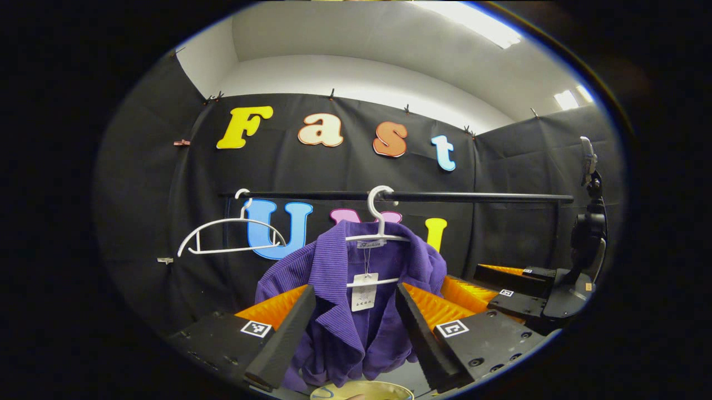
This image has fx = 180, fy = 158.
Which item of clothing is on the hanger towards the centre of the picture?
A purple jacket.

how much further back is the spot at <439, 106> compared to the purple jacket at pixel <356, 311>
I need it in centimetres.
100.4 centimeters.

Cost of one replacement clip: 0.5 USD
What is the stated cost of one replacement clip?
The stated cost of one replacement clip is 0.5 USD.

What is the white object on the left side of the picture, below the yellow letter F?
An empty hanger.

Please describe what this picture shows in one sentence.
A fisheye view shows a purple garment on a white hanger and an empty white hanger on a black rail, with gripper jaws in the foreground and colourful letters on a black curtain behind.

